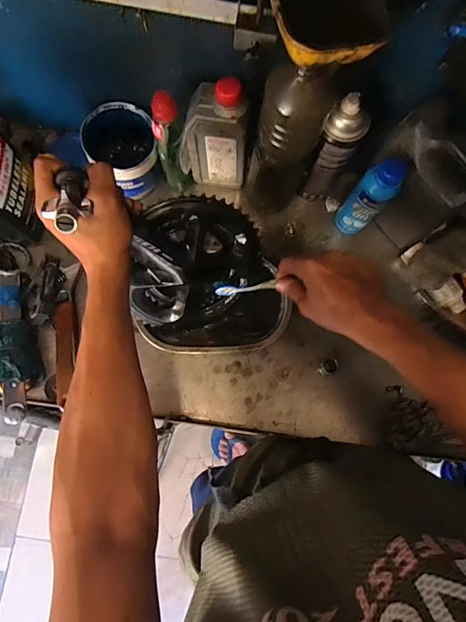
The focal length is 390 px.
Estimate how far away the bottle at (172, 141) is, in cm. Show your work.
Edges: (158, 89), (180, 194)
Physical size: about 15.0 cm
Size in pixels = sqrt((180 - 158)^2 + (194 - 89)^2) = 107 px
Depth = focal length * physical size / size in pixels = 390 * 15.0 / 107 = 54.7 cm
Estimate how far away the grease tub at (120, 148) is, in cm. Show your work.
Edges: (130, 103), (130, 199)
Physical size: about 14.1 cm
Size in pixels = 199 - 103 = 96 px
Depth = focal length * physical size / size in pixels = 390 * 14.1 / 96 = 57.3 cm
